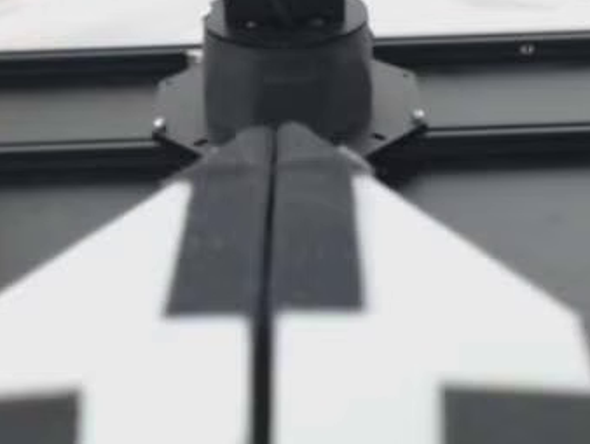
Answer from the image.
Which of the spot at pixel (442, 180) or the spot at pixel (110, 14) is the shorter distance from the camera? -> The spot at pixel (442, 180) is nearer.
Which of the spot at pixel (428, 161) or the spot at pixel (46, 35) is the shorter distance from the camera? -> The spot at pixel (428, 161) is nearer.
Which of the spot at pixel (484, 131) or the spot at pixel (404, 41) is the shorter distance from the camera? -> The spot at pixel (484, 131) is nearer.
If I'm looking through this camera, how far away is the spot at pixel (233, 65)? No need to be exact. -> Roughly 76 cm from the viewpoint.
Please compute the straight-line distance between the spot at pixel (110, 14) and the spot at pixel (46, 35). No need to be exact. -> Estimated: 6 cm.
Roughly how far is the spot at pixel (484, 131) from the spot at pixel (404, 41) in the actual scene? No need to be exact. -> Straight line: 19 cm.
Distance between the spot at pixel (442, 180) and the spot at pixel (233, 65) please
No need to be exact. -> approx 17 cm
